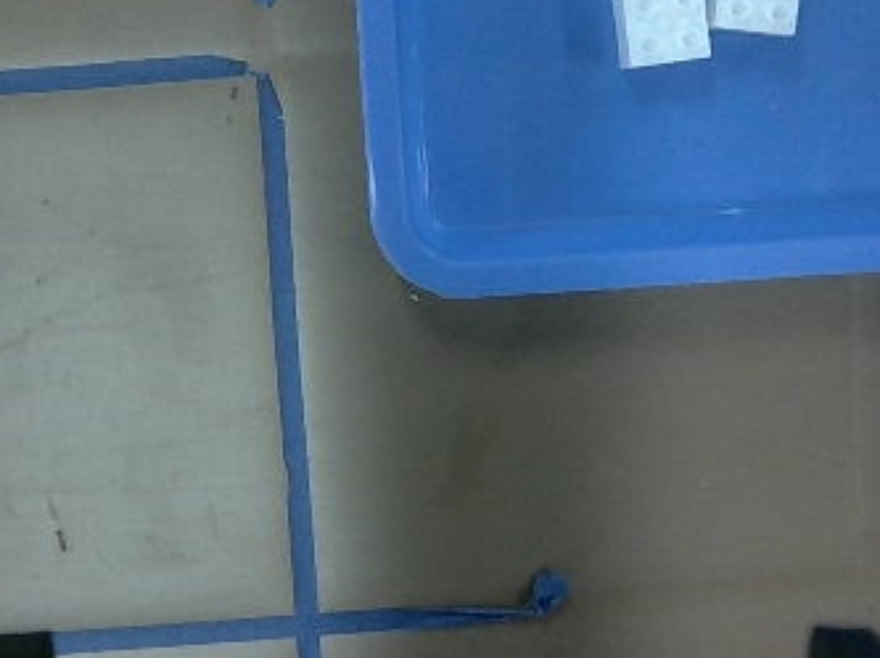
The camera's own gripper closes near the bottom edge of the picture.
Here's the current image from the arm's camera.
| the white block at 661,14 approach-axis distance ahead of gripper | 33.7 centimetres |
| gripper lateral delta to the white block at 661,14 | Right: 11.1 centimetres |
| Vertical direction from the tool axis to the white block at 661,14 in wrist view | Up |
